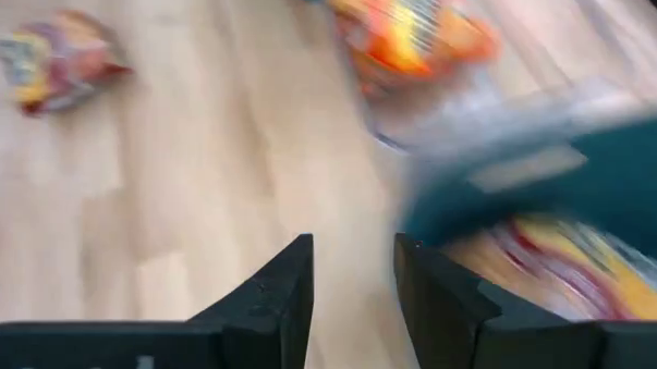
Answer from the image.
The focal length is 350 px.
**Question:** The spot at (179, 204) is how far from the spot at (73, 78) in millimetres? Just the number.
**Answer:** 166

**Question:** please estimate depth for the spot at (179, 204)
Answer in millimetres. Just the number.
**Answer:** 316

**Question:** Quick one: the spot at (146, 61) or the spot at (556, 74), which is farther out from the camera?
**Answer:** spot at (146, 61)

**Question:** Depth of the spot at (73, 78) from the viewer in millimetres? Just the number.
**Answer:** 337

